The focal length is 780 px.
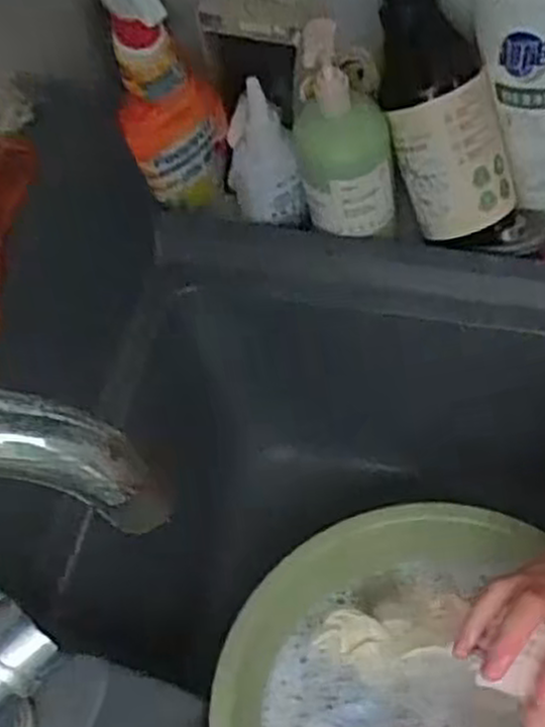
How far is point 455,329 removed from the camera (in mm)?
674

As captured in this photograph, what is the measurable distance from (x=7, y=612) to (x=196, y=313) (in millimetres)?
350

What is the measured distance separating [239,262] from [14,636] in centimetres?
40.7

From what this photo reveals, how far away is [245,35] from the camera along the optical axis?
72.9 centimetres

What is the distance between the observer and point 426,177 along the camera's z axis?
67.3cm

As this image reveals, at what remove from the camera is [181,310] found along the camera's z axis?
0.705m

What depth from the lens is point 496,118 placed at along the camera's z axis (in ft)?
2.149

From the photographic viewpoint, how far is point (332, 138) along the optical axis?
65.7cm

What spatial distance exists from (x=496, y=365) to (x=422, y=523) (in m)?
0.152

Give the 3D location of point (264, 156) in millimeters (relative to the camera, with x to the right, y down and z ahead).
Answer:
(1, -160, 706)

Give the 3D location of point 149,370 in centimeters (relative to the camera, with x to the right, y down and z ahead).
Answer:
(-9.9, 1.3, 70.2)

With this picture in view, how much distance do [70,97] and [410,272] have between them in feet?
0.963

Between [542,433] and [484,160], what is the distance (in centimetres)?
22.8

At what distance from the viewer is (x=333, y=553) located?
2.197 feet

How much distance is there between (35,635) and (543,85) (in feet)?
1.777

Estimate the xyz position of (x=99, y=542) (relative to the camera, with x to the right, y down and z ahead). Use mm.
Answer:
(-131, 140, 608)

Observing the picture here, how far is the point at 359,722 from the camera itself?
62.0 cm

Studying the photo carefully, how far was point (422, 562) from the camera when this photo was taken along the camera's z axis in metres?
0.695
